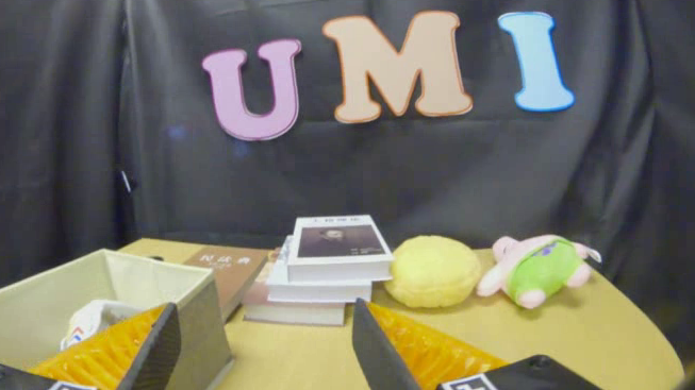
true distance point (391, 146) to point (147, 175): 75.7 centimeters
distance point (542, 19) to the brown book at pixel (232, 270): 105.7 centimeters
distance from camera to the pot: Not in the image
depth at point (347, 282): 52.3 centimeters
